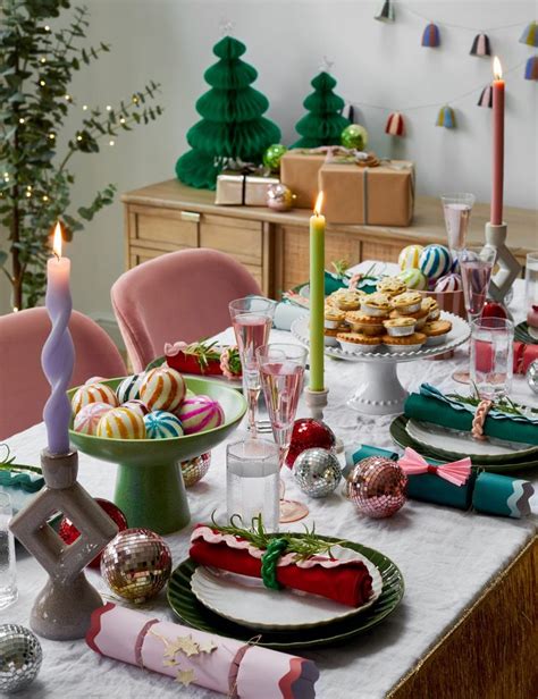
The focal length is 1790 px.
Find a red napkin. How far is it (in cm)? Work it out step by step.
Pixel: (292, 577)
Edge pixels: (190, 552), (371, 590)
Size in the image = sqrt((371 - 190)**2 + (590 - 552)**2) = 185 px
Physical size ~ 22.2 cm
Depth = focal length * physical size / size in the image = 1790 * 22.2 / 185 = 214.8 cm
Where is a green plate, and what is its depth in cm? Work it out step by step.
Pixel: (291, 637)
Edge pixels: (175, 612), (400, 600)
Size in the image = sqrt((400 - 175)**2 + (612 - 600)**2) = 225 px
Physical size ~ 26.6 cm
Depth = focal length * physical size / size in the image = 1790 * 26.6 / 225 = 211.6 cm
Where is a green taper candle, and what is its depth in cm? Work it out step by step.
Pixel: (317, 296)
Edge pixels: (314, 389), (321, 192)
Size in the image = sqrt((321 - 314)**2 + (389 - 192)**2) = 197 px
Physical size ~ 27.7 cm
Depth = focal length * physical size / size in the image = 1790 * 27.7 / 197 = 251.7 cm
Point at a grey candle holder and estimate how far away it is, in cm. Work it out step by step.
Pixel: (58, 555)
Edge pixels: (62, 455), (65, 639)
Size in the image = sqrt((65 - 62)**2 + (639 - 455)**2) = 184 px
Physical size ~ 21.5 cm
Depth = focal length * physical size / size in the image = 1790 * 21.5 / 184 = 209.2 cm
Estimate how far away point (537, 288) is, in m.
3.218
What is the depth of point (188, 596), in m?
2.166
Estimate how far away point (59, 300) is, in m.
2.032
